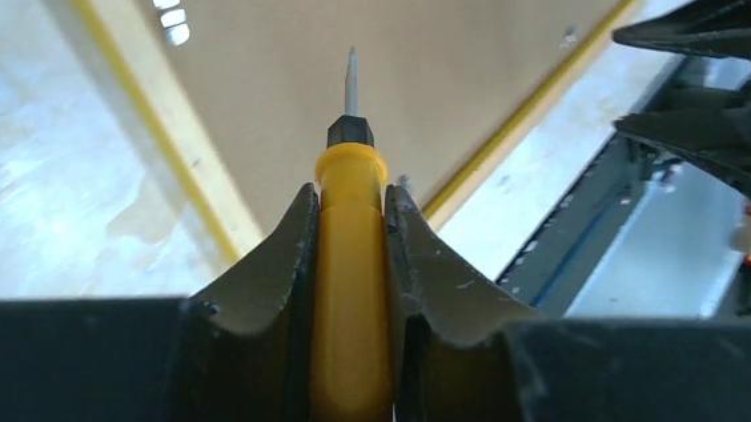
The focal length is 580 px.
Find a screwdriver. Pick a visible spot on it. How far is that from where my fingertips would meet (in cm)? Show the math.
Where the fingertips would meet: at (356, 201), depth: about 14.9 cm
Screwdriver: at (353, 362), depth: about 9.0 cm
Ahead = object depth - fingertip depth = 9.0 - 14.9 = -5.9 cm
Right of the fingertips: about -0.1 cm
Down from the fingertips: about 1.8 cm
Straight-line distance = sqrt(ahead^2 + right^2 + down^2) = sqrt((-5.9)^2 + (-0.1)^2 + 1.8^2) = 6.2 cm
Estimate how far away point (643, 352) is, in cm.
3.3
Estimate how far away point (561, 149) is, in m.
0.504
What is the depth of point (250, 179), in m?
0.273
